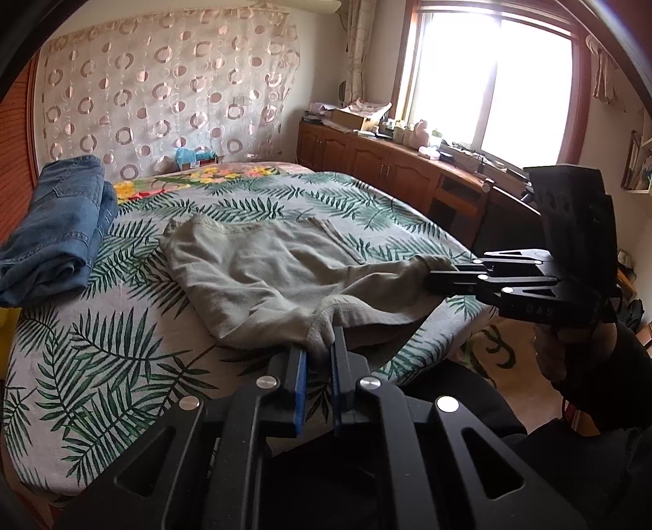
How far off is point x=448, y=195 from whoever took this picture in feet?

about 4.1 ft

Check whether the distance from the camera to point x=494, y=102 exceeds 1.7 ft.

yes

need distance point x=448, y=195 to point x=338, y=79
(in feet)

about 5.7 ft

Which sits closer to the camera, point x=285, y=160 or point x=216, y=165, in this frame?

point x=216, y=165

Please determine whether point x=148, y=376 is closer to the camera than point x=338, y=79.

yes

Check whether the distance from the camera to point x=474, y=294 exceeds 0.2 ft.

yes

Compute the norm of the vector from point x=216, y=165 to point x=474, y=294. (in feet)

about 5.0 ft

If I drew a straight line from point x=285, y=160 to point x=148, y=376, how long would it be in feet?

about 7.9 ft

